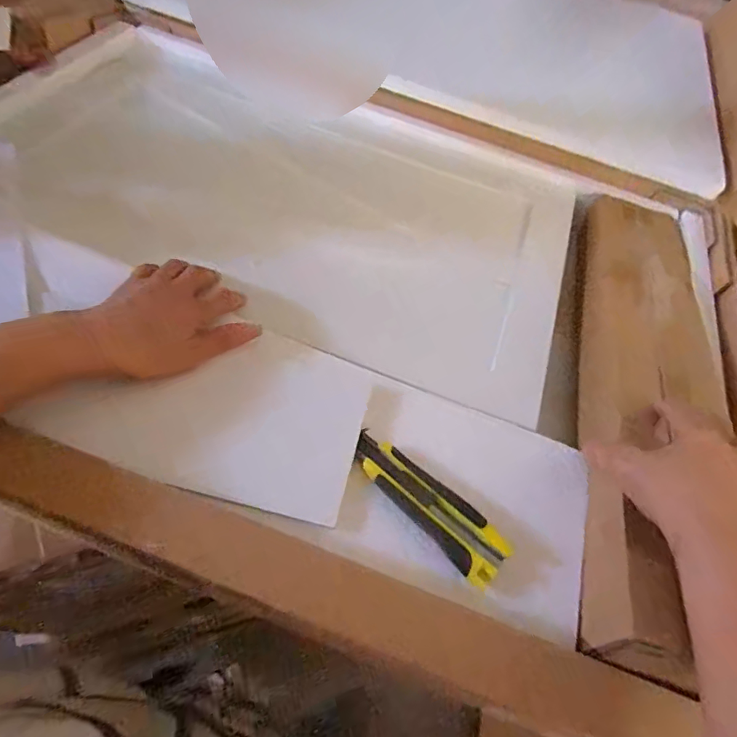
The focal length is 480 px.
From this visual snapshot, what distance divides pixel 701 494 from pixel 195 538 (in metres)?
0.325

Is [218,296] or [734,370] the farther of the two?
[734,370]

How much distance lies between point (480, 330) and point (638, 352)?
0.543 feet

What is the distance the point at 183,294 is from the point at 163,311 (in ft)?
0.080

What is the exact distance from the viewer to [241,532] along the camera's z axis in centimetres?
31.1

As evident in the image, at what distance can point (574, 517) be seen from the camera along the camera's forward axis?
0.365 meters

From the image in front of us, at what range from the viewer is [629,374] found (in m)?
0.485

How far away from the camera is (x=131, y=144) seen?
24.41 inches

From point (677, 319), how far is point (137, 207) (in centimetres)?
65.4

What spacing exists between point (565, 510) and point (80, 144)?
26.46 inches

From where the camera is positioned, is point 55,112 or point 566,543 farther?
point 55,112

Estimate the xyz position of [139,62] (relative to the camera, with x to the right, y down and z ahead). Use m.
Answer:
(-0.307, -0.410, 0.641)

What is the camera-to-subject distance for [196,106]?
66.7 cm

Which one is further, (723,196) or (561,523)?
(723,196)

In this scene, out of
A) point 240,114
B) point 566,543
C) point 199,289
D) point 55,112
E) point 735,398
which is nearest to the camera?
point 566,543

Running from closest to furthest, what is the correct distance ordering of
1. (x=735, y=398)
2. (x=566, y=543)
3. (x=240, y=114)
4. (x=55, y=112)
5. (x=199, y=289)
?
(x=566, y=543) < (x=199, y=289) < (x=735, y=398) < (x=55, y=112) < (x=240, y=114)

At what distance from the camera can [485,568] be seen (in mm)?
325

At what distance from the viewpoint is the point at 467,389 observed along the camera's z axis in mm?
471

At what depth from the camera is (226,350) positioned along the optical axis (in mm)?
397

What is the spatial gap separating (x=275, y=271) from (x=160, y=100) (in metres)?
0.361

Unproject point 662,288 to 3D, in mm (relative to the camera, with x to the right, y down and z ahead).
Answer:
(328, -89, 535)

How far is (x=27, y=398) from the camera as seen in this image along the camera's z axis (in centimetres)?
32.7

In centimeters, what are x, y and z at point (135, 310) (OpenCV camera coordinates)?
(-17.8, -4.4, 36.6)
